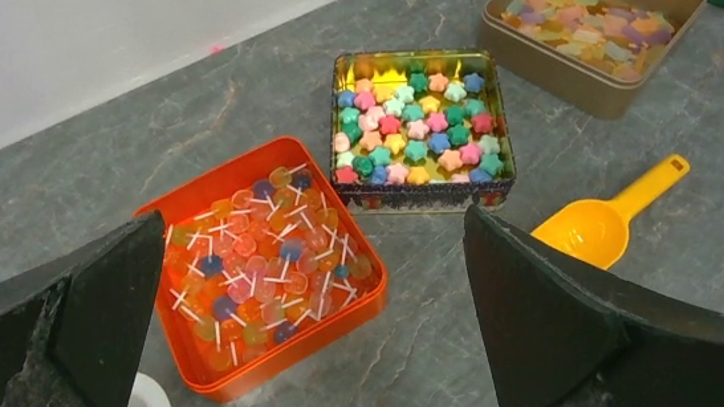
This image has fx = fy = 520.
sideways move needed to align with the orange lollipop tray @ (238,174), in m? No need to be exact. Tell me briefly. That's 0.08 m to the left.
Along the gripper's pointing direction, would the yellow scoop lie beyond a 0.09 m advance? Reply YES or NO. YES
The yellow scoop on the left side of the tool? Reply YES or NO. NO
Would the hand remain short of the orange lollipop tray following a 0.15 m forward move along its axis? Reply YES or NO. YES
